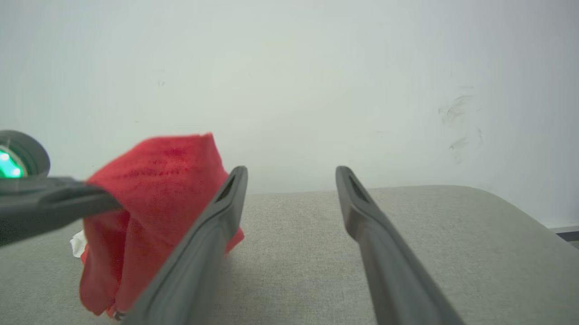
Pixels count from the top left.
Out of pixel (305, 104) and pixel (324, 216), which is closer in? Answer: pixel (324, 216)
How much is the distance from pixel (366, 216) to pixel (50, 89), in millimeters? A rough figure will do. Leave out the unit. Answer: 888
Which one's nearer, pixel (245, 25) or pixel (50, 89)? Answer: pixel (245, 25)
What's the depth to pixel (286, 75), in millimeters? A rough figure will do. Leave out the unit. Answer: 534
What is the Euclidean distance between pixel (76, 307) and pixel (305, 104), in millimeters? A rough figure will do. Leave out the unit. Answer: 531
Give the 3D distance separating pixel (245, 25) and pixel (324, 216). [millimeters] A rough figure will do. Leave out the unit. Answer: 455
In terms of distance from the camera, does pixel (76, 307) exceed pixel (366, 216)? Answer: yes
